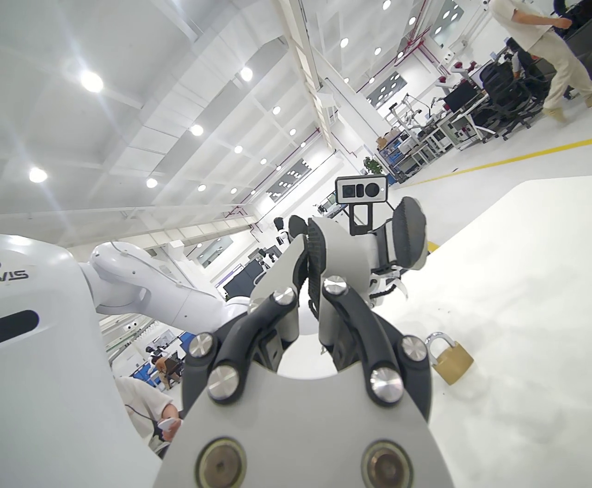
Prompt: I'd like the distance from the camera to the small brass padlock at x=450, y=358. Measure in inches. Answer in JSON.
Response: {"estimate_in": 10.5}

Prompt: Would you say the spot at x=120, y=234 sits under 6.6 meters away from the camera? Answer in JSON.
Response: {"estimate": true}

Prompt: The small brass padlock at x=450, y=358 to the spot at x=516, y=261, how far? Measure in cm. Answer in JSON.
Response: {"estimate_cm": 21.0}

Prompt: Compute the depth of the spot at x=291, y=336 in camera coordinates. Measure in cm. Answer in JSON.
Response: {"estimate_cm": 9.1}

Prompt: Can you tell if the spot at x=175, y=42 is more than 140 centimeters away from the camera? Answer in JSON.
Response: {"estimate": true}

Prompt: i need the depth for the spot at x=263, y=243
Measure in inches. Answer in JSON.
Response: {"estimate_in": 235.3}

